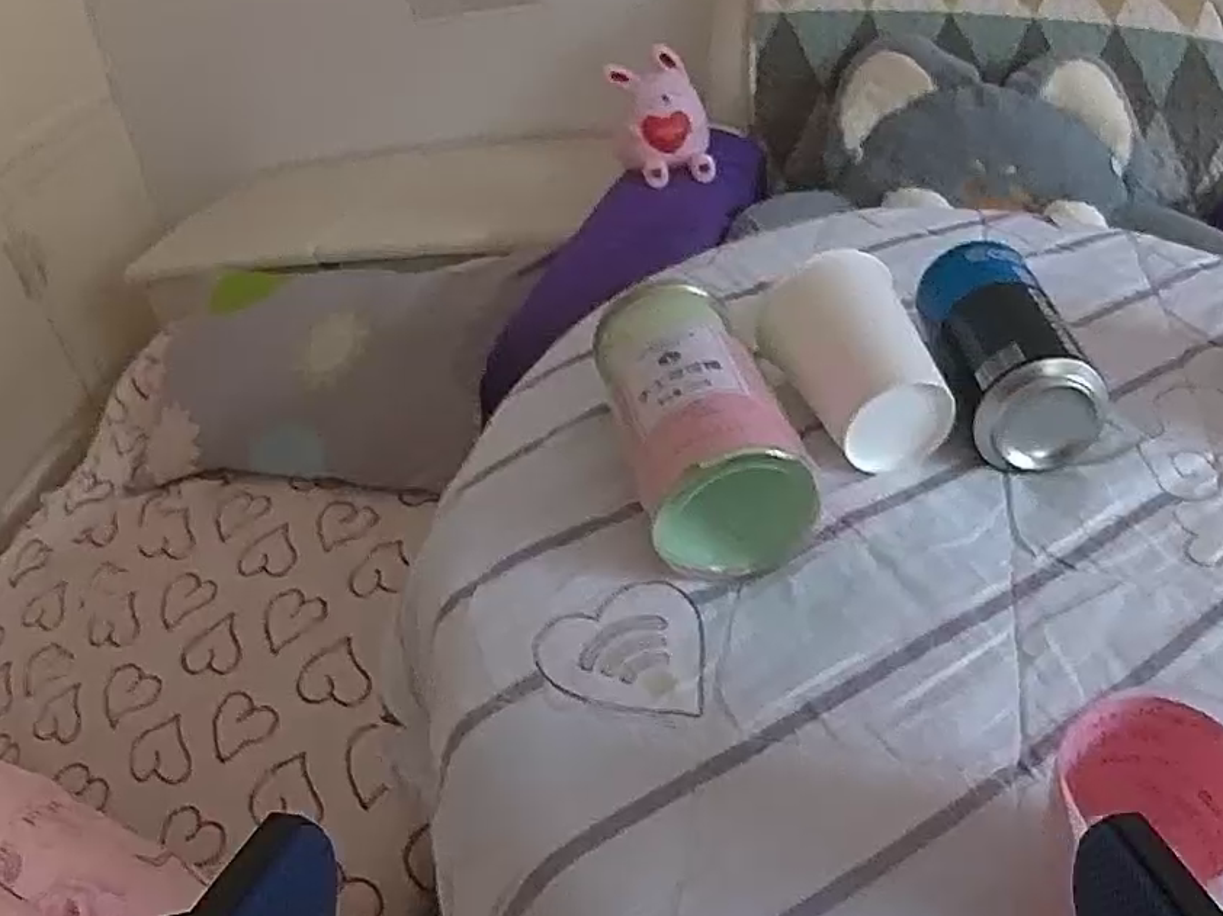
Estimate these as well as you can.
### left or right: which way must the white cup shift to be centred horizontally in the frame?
left

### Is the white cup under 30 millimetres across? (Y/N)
N

